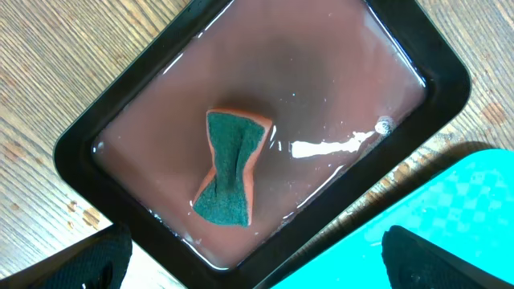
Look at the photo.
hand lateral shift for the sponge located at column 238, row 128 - 0.6 inches to the left
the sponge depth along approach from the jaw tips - 4.5 inches
